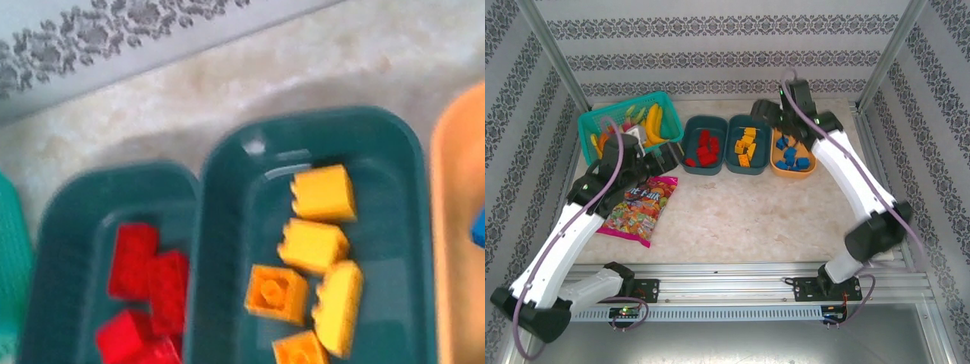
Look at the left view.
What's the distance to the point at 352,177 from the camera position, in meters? 0.408
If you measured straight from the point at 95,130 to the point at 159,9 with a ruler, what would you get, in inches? 6.0
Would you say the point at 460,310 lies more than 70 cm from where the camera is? no
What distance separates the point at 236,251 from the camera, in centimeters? 41.4
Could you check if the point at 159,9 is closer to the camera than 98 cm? yes
